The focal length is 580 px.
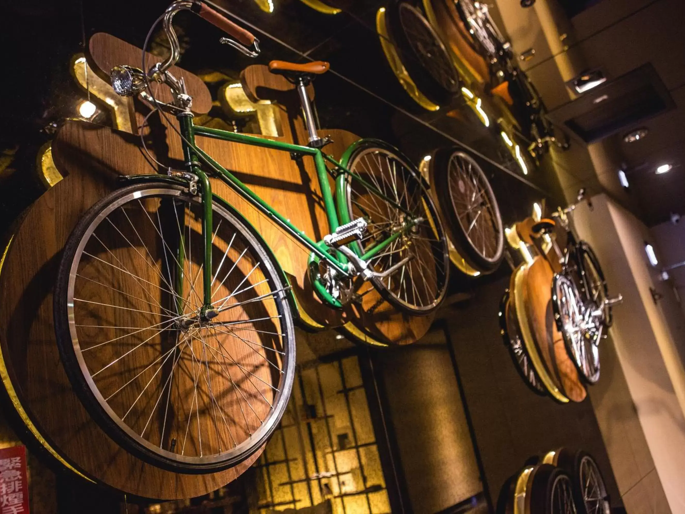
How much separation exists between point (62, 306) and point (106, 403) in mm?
238

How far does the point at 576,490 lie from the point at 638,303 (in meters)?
3.10

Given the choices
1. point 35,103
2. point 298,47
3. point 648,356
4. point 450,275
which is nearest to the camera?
point 35,103

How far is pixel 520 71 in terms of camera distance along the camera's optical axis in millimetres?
5925

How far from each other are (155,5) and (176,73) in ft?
1.27

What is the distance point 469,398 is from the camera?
3.10 meters

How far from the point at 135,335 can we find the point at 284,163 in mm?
1131

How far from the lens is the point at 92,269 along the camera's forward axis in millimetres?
1556

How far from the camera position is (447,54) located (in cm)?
445

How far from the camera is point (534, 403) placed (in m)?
3.85

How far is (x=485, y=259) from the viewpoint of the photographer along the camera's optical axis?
12.0 ft

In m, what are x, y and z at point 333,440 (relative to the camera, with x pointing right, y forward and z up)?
(-0.03, 2.13, -0.68)

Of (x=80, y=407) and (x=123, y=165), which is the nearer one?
(x=80, y=407)

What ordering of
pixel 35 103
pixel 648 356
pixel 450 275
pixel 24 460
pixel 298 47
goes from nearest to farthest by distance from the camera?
1. pixel 24 460
2. pixel 35 103
3. pixel 298 47
4. pixel 450 275
5. pixel 648 356

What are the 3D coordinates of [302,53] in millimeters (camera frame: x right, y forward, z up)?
(-203, 2912, 1032)

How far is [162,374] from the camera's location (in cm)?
165

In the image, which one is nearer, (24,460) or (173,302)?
(24,460)

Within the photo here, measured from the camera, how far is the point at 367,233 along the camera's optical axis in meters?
2.65

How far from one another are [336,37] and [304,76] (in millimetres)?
634

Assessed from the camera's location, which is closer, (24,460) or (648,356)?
(24,460)

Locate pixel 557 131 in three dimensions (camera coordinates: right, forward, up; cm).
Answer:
(247, 667, 144)

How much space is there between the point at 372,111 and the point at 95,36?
1.83 m

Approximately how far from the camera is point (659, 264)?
10.3 m
